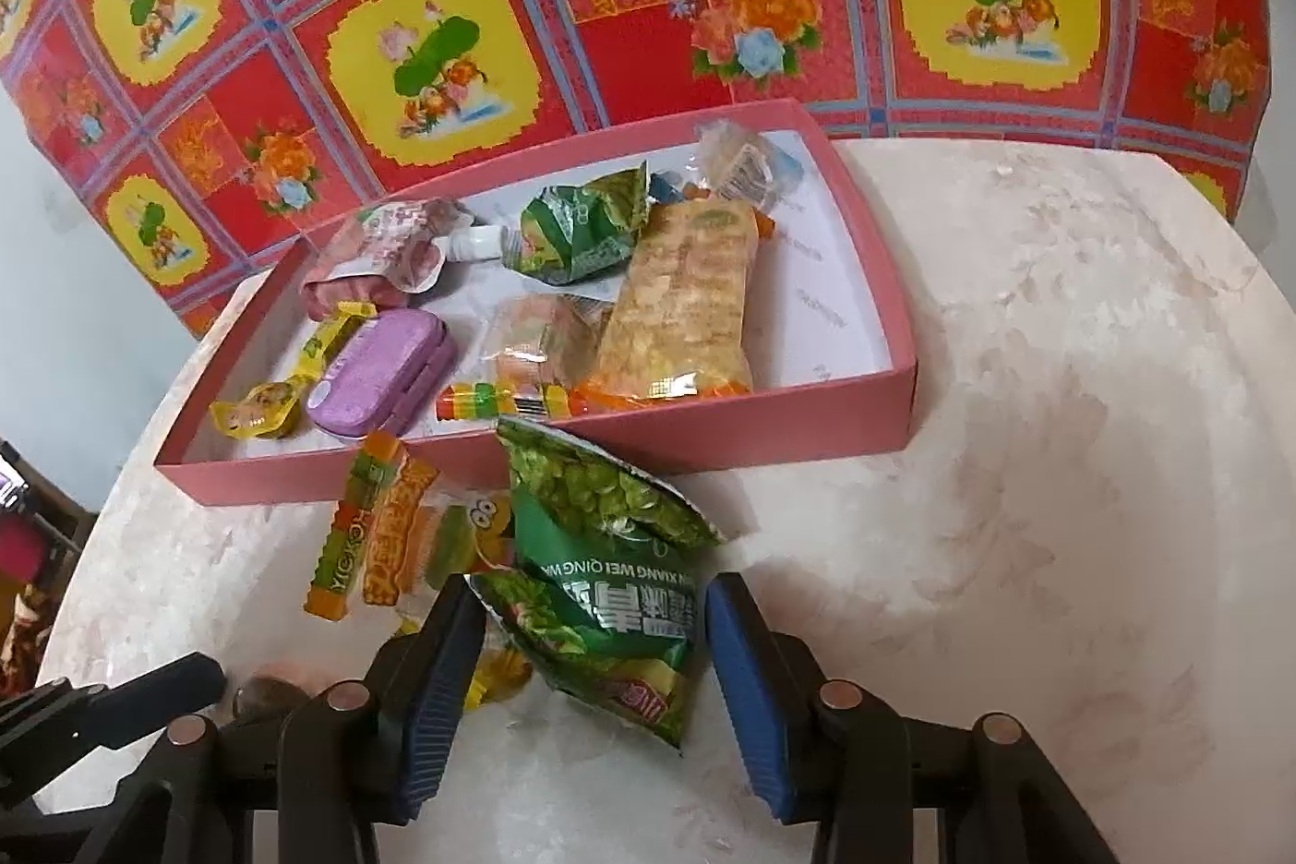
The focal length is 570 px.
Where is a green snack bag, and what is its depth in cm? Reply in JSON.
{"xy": [597, 597], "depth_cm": 10.7}
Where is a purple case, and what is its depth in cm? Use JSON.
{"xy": [392, 365], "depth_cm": 19.3}
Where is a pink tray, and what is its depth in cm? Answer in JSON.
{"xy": [859, 414], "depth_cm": 12.1}
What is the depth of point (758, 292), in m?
0.181
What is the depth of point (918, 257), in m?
0.173
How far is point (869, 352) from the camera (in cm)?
15.3
